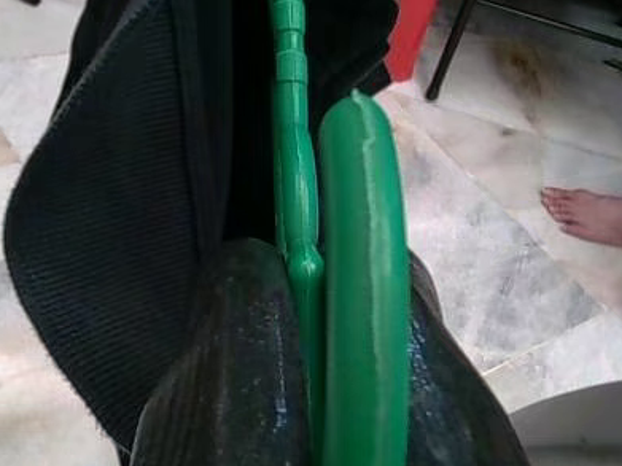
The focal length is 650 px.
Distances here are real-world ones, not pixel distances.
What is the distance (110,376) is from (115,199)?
2.8 centimetres

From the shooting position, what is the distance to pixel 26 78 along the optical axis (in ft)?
3.434

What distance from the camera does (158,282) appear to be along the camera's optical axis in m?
0.102

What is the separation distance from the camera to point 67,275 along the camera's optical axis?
0.098 m

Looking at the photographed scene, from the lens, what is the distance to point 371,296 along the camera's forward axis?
6.0cm

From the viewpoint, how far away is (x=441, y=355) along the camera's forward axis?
2.50 inches

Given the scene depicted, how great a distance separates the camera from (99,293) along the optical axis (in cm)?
9.9

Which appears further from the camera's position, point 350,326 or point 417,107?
point 417,107

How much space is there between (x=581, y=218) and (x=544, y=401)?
2.613 feet

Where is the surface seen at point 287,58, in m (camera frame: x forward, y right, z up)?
(0.096, -0.004, 0.026)

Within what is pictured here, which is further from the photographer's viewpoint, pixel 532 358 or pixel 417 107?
pixel 417 107

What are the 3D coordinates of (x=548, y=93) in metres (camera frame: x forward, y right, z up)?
(1.338, 0.477, 0.284)

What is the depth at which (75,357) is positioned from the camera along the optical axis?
97 millimetres

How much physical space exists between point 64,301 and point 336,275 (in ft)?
0.178

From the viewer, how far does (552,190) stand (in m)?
1.186

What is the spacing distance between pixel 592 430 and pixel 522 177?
876 mm

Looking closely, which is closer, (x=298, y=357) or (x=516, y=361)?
(x=298, y=357)

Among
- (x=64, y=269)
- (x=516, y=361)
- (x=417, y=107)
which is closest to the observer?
(x=64, y=269)

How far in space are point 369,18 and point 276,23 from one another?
0.070m

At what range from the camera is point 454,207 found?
44.12 inches

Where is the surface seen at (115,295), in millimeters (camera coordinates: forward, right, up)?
(100, -31, -10)

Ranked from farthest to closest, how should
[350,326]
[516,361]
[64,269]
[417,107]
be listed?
1. [417,107]
2. [516,361]
3. [64,269]
4. [350,326]

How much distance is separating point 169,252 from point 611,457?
1.100ft
